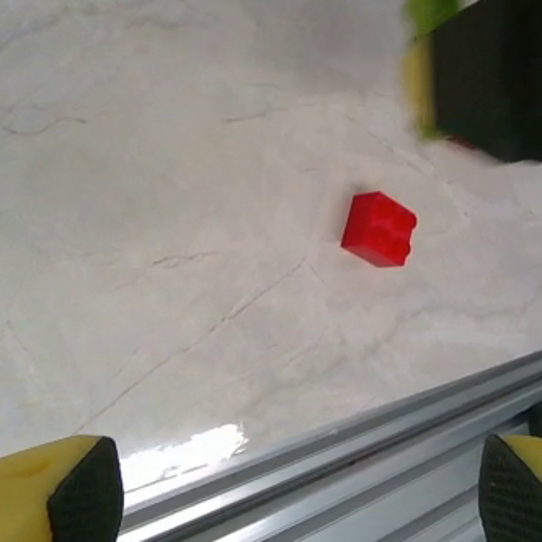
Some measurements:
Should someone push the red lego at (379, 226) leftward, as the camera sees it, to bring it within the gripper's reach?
yes
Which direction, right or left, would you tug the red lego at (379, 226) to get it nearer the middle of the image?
left
